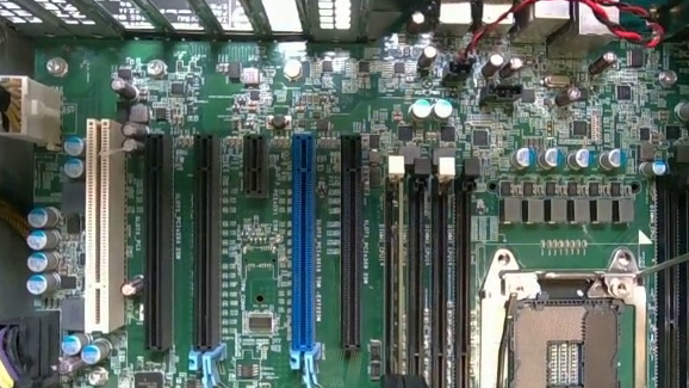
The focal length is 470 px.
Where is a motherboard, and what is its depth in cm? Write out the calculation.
Location: (304, 221)
Opposite edges: (43, 267), (662, 257)
Size in the image = sqrt((662 - 43)**2 + (267 - 257)**2) = 619 px
Real size ~ 27.1 cm
Depth = focal length * real size / size in the image = 470 * 27.1 / 619 = 20.6 cm
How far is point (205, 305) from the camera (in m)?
0.198
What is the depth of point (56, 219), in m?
0.198
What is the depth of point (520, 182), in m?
0.211
